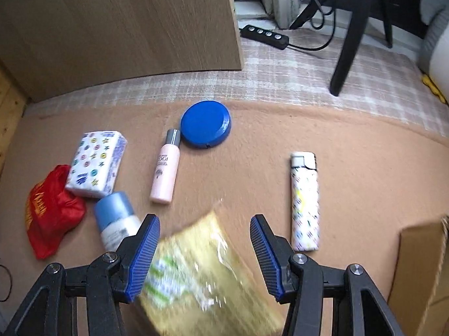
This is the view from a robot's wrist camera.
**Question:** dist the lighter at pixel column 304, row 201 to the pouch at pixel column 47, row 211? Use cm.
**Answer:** Approximately 26.4 centimetres

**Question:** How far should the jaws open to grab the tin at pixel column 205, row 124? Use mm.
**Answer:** Approximately 51 millimetres

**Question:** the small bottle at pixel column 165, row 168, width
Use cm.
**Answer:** Approximately 2.0 centimetres

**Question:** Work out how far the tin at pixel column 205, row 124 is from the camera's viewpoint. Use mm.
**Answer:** Approximately 192 millimetres

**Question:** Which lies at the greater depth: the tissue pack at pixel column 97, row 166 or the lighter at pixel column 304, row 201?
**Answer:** The tissue pack

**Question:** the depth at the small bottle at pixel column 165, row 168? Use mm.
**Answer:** Approximately 181 millimetres

